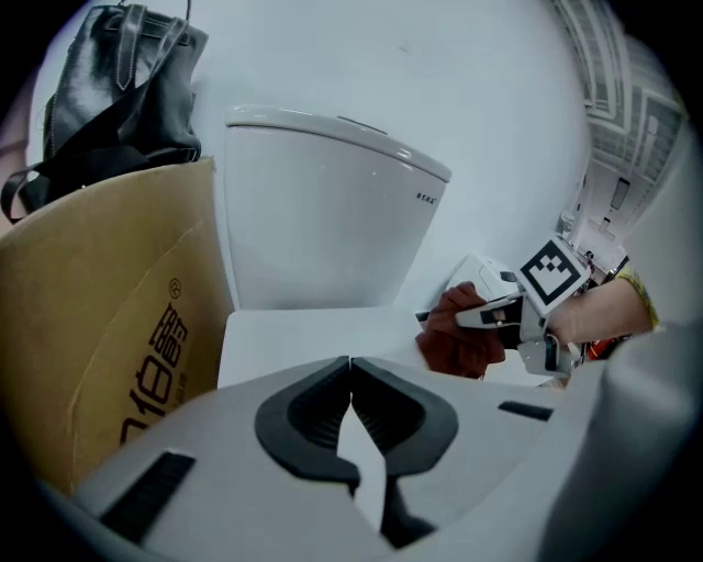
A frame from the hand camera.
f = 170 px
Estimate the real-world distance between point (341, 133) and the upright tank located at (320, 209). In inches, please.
4.1
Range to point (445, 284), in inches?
31.8
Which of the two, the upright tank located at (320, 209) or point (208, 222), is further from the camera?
point (208, 222)
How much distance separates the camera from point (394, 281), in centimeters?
35.8
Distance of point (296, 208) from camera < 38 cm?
Yes.
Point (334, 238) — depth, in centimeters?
25.6
